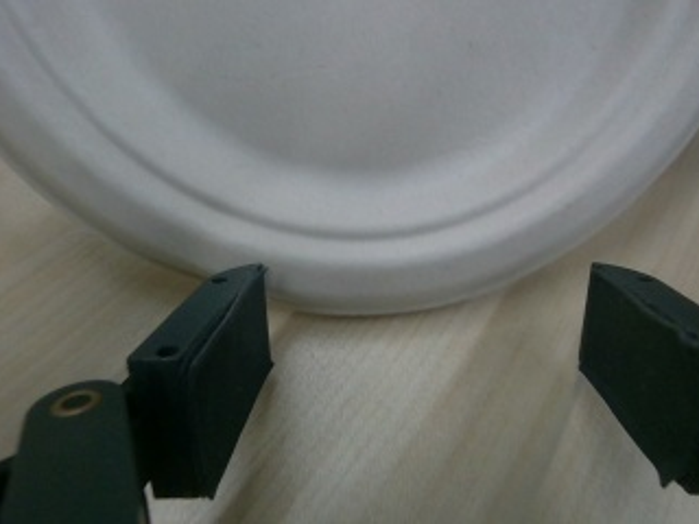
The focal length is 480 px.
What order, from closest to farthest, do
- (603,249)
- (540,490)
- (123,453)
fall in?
(123,453) → (540,490) → (603,249)

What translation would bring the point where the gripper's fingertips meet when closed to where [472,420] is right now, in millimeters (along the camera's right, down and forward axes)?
(9, 29, -6)

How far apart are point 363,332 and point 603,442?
0.204 ft

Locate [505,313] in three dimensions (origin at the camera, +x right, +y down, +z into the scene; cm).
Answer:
(4.2, 1.4, 12.3)

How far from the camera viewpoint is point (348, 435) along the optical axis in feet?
0.350

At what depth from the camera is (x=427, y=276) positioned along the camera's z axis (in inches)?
4.78

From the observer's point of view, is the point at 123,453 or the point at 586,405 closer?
the point at 123,453

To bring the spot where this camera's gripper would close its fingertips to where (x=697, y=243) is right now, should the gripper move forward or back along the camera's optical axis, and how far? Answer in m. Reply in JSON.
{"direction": "forward", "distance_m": 0.024}

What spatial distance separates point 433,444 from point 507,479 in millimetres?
18

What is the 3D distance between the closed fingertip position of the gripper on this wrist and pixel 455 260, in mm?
14

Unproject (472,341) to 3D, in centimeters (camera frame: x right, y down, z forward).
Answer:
(3.2, 2.0, 11.9)

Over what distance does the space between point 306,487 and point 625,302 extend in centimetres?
7.4

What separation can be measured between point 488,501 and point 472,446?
0.011m

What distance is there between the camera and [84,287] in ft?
0.409

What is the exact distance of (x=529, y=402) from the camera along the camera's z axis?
11.0cm

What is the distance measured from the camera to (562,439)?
0.105m

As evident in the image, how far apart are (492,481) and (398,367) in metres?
0.033

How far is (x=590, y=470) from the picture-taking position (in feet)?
0.334

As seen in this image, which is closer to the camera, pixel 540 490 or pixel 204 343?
pixel 204 343

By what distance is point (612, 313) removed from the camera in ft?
0.269

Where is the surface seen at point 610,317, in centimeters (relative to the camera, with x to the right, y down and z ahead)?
(4.8, 1.0, 8.3)

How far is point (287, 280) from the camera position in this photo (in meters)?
0.122

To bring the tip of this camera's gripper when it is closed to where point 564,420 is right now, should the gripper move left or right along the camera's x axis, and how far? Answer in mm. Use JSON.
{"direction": "right", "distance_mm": 31}

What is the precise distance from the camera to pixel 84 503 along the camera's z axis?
0.048 metres

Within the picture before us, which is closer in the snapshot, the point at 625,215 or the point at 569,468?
the point at 569,468

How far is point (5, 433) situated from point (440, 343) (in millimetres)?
98

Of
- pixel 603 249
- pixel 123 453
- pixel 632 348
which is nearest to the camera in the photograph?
pixel 123 453
